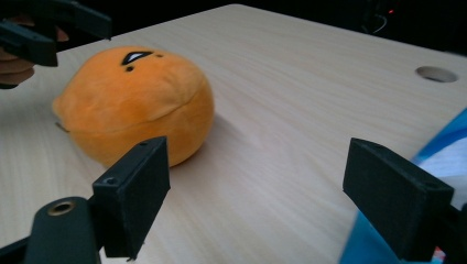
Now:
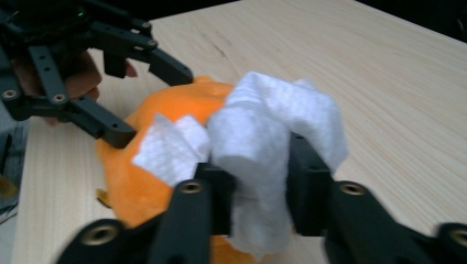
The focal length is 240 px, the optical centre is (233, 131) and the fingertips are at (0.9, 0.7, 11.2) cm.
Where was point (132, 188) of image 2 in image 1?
[82, 104]
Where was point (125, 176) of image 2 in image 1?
[75, 101]
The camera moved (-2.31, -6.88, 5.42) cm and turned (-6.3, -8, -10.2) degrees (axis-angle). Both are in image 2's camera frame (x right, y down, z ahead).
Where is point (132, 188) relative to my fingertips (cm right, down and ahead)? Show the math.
Same point in image 1: (82, 104)
Lens distortion: small
Corrected for the turn = (82, 104) rotated by (6.3, 8, 10.2) degrees = (131, 57)
Parallax in y = 57 − 188 = -131 px
Pixels from centre = 57 − 131 = -74 px
Depth = (focal length × move down − pixels from centre × move ahead) ÷ parallax = (240 × (-6.88) − (-74) × 5.42) ÷ (-131) = (-1651.2 − (-401.08)) ÷ (-131) = -1250.12 ÷ (-131) = 9.5 cm
Right of the camera = (x − centre x) × depth ÷ focal length = (132 − 233) × 9.5 ÷ 240 = -4.0 cm
Down from the camera = (y − centre y) × depth ÷ focal length = (188 − 131) × 9.5 ÷ 240 = 2.3 cm
From the fingertips = (right, down, depth) − fingertips = (-4.0, 2.3, 9.5) − (0.9, 0.7, 11.2) = (-4.9, 1.6, -1.7) cm
If I closed now, would that point be between the fingertips? maybe
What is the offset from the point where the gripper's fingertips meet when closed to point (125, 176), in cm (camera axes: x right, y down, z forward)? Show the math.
Same point in image 1: (75, 101)
Lens distortion: small
Corrected for the turn = (75, 101) rotated by (6.3, 8, 10.2) degrees = (125, 54)
Parallax in y = 54 − 176 = -122 px
Pixels from centre = 54 − 131 = -77 px
Depth = (focal length × move down − pixels from centre × move ahead) ÷ parallax = (240 × (-6.88) − (-77) × 5.42) ÷ (-122) = (-1651.2 − (-417.34)) ÷ (-122) = -1233.86 ÷ (-122) = 10.1 cm
Right of the camera = (x − centre x) × depth ÷ focal length = (125 − 233) × 10.1 ÷ 240 = -4.5 cm
Down from the camera = (y − centre y) × depth ÷ focal length = (176 − 131) × 10.1 ÷ 240 = 1.9 cm
From the fingertips = (right, down, depth) − fingertips = (-4.5, 1.9, 10.1) − (0.9, 0.7, 11.2) = (-5.4, 1.2, -1.1) cm
If I closed now, would that point be between the fingertips? no
